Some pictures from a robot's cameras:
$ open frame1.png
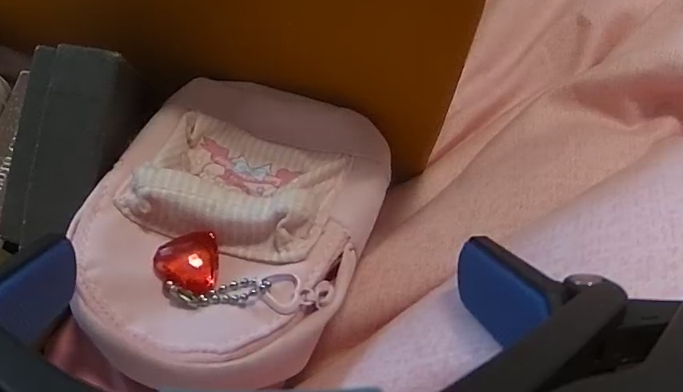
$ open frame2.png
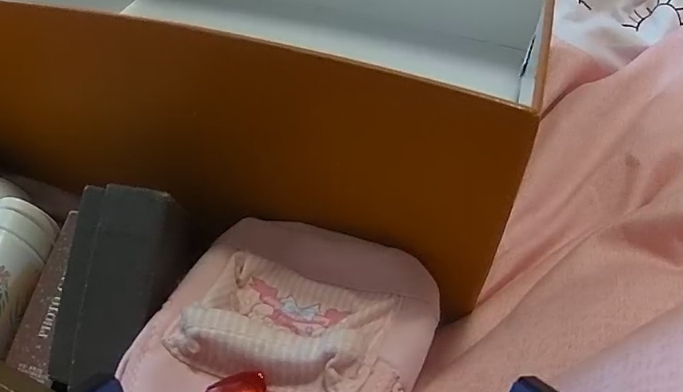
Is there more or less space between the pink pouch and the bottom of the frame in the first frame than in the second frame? more
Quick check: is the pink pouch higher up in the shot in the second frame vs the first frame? no
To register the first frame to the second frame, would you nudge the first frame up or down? down
